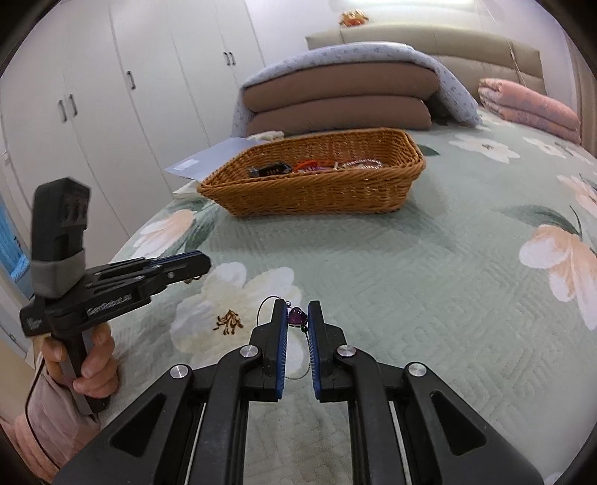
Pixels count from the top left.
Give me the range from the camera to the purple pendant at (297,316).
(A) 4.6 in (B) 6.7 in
A
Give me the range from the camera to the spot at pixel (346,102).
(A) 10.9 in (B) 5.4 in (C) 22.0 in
C
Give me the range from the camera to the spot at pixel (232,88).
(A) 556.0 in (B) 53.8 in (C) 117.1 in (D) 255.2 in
B
